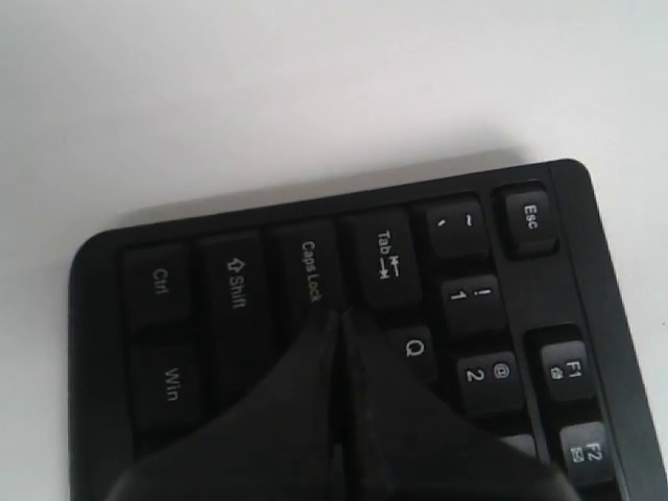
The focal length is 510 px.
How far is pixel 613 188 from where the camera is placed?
162 millimetres

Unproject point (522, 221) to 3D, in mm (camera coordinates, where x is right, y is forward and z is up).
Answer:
(49, 134, 2)

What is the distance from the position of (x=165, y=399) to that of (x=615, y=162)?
148 mm

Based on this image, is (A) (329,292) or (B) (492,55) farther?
(B) (492,55)

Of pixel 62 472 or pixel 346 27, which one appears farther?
pixel 346 27

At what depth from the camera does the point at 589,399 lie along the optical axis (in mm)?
127

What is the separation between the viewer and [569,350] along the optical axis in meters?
0.128

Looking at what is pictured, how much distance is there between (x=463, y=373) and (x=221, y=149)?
0.310ft

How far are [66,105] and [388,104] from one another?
0.324ft

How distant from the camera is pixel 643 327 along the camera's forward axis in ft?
0.508

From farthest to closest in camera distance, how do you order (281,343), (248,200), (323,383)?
(248,200) > (281,343) > (323,383)

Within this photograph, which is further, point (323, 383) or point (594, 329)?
point (594, 329)

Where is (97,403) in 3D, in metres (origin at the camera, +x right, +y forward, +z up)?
(-0.059, 0.129, -0.043)

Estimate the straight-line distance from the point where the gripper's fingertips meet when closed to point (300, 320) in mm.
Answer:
17

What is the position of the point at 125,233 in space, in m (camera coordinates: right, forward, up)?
(-0.055, 0.137, -0.001)

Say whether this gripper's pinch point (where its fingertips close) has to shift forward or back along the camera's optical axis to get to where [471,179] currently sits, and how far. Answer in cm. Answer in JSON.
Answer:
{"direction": "forward", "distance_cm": 2.0}

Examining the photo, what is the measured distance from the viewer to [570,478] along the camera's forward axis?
0.404ft

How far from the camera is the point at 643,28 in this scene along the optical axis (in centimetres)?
17.1

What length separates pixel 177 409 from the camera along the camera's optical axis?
12.6 cm

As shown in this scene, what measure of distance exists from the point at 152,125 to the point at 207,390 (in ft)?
0.267

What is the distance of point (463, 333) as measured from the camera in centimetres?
12.9

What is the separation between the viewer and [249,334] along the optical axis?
0.128m

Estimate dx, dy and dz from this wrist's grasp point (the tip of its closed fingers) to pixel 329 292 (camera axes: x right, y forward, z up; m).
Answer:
(-0.003, 0.010, 0.018)

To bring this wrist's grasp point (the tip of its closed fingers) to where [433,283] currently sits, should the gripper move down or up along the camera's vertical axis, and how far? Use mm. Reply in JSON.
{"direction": "up", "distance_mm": 20}

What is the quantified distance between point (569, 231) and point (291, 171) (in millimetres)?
80

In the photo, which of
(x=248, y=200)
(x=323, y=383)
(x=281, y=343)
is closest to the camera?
(x=323, y=383)

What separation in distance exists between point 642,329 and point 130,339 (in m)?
0.145
